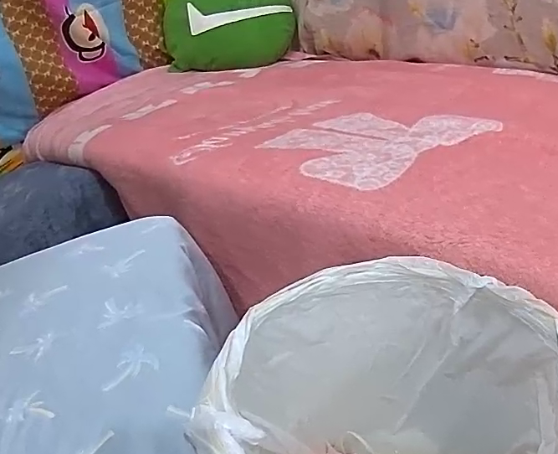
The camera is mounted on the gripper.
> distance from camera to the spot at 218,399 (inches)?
11.6 inches
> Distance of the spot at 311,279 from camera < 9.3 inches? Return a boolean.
false
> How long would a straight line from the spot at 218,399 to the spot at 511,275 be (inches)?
8.7 inches
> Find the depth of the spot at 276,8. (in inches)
51.6 inches
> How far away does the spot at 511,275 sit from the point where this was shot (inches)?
13.6 inches
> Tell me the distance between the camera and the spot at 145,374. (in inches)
14.1 inches
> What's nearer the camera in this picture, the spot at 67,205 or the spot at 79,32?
the spot at 67,205
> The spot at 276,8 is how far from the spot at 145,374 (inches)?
46.4 inches
